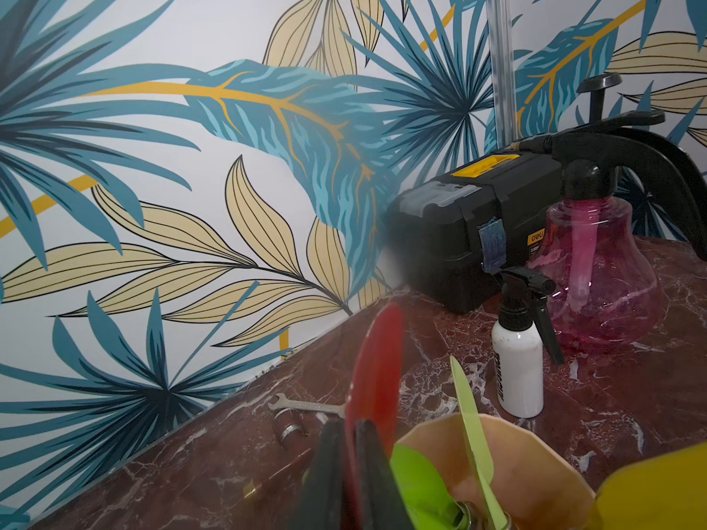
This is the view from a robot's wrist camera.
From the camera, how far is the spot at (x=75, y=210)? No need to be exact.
I'd say 0.39 m.
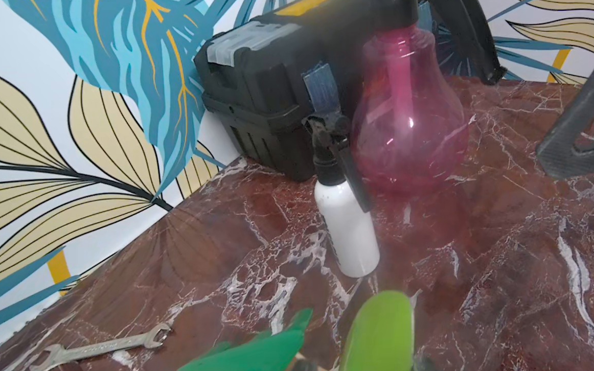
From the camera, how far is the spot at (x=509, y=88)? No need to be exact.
I'd say 0.54 m.
